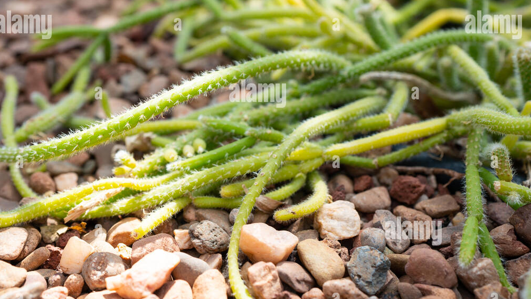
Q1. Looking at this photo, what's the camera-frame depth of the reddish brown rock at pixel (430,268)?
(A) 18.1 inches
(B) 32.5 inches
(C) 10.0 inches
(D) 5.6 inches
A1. C

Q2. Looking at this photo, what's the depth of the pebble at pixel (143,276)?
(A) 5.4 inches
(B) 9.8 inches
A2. B

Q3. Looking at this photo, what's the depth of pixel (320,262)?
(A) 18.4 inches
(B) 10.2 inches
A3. B

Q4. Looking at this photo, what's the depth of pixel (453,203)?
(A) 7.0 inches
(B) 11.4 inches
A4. B

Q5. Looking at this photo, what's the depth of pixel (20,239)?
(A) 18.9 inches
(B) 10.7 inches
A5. B

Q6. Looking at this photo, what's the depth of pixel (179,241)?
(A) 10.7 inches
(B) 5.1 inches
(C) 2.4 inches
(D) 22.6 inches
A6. A

